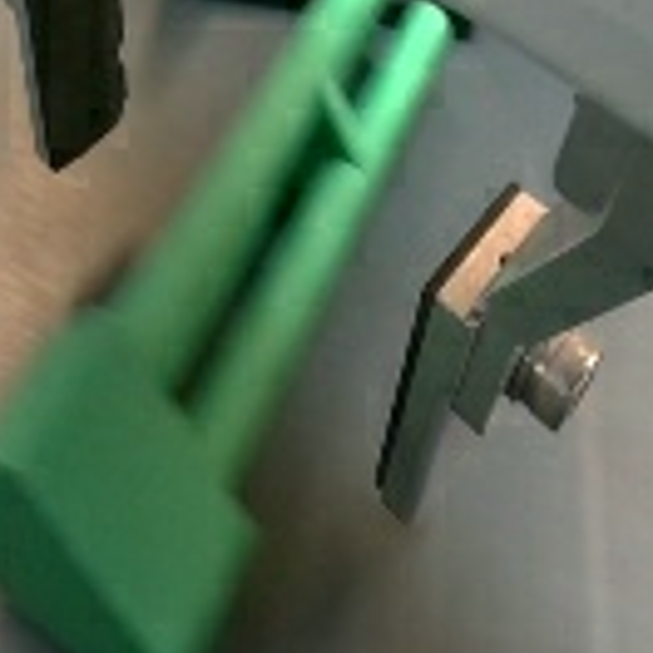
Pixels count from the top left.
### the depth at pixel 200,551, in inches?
4.7 in

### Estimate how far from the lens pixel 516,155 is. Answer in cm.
21.1 cm

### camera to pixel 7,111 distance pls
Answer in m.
0.196 m

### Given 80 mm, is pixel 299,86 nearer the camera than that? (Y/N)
N

